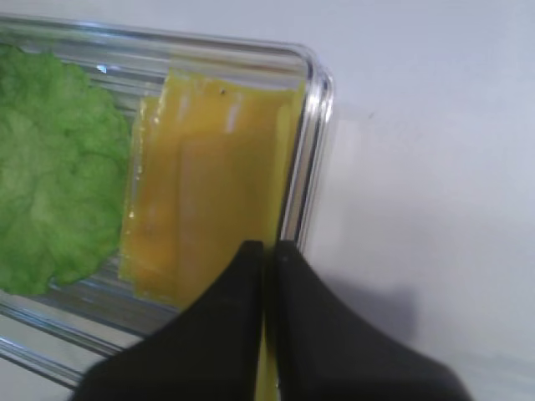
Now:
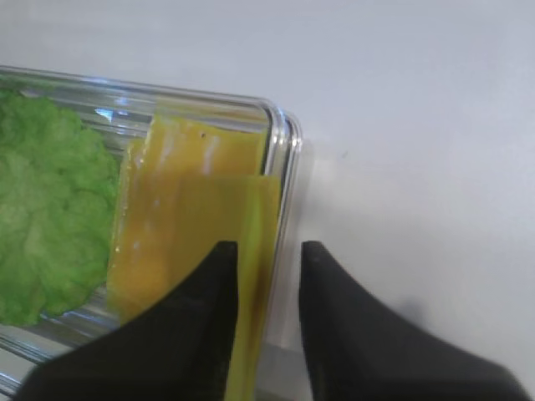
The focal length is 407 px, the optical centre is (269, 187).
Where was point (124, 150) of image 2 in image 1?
[135, 110]
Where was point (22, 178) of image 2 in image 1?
[26, 140]
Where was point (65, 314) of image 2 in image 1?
[76, 283]
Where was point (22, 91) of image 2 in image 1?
[22, 47]
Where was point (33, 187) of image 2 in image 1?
[37, 150]
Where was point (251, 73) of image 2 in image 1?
[270, 28]
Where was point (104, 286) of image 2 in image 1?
[116, 254]
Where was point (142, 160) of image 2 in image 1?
[157, 120]
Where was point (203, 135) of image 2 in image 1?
[223, 92]
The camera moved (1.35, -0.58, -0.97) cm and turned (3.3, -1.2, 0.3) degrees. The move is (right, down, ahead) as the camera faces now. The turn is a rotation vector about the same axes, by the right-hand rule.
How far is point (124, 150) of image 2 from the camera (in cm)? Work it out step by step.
Match in image 1: (135, 110)
Lens distortion: small
Without the rotation = (135, 110) rotated by (-3.3, 1.2, -0.3) degrees = (145, 135)
Shift in x = 145 − 124 = 21 px
Pixels from centre = 145 − 269 = -124 px
Depth = (focal length × move right − pixels from centre × move ahead) ÷ shift = (407 × 1.35 − (-124) × (-0.97)) ÷ 21 = (549.45 − 120.28) ÷ 21 = 429.17 ÷ 21 = 20.4 cm
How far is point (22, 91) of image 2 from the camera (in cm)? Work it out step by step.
Match in image 1: (22, 47)
Lens distortion: small
Without the rotation = (22, 47) rotated by (-3.3, 1.2, -0.3) degrees = (37, 75)
Shift in y = 75 − 91 = -16 px
Pixels from centre = 75 − 187 = -112 px
Depth = (focal length × move down − pixels from centre × move ahead) ÷ shift = (407 × (-0.58) − (-112) × (-0.97)) ÷ (-16) = (-236.06 − 108.64) ÷ (-16) = -344.7 ÷ (-16) = 21.5 cm
